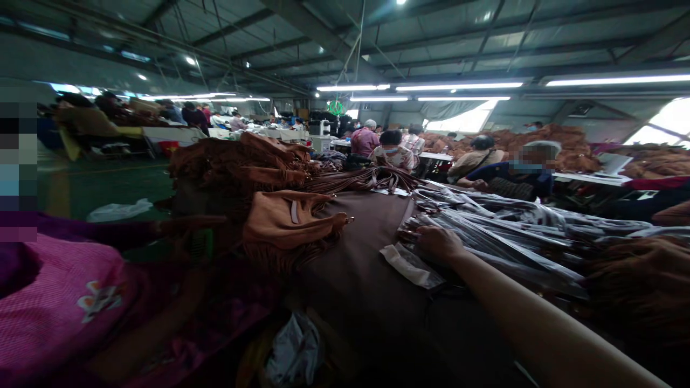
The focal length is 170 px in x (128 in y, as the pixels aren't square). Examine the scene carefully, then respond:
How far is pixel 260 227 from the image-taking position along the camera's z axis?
16.24 inches

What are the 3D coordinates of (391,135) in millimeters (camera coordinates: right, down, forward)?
(400, -660, 1477)

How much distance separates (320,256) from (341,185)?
1.705 feet

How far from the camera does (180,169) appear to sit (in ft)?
3.109

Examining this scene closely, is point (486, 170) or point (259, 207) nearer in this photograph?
point (259, 207)

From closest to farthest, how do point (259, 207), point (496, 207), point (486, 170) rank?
1. point (259, 207)
2. point (496, 207)
3. point (486, 170)

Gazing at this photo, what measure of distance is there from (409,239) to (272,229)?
0.390 metres

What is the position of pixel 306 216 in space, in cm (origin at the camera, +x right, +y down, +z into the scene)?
(-12.7, 10.3, 53.9)

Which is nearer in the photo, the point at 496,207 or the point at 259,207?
the point at 259,207

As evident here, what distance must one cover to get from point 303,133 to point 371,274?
636.3 centimetres

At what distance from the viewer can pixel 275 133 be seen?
5.008 metres

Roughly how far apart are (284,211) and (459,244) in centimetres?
47.4

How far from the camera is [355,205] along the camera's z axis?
0.716m

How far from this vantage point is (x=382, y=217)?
636 millimetres

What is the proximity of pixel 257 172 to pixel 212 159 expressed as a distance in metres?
0.391

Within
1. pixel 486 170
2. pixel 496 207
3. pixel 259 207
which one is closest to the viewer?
pixel 259 207

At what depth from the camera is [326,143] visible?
3042 millimetres

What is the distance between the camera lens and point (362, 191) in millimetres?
867

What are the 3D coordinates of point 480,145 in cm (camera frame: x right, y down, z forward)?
(150.2, -69.6, 188.3)

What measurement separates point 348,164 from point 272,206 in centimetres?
80.3

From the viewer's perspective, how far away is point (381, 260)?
1.408 ft

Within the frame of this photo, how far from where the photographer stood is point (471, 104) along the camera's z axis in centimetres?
714.0
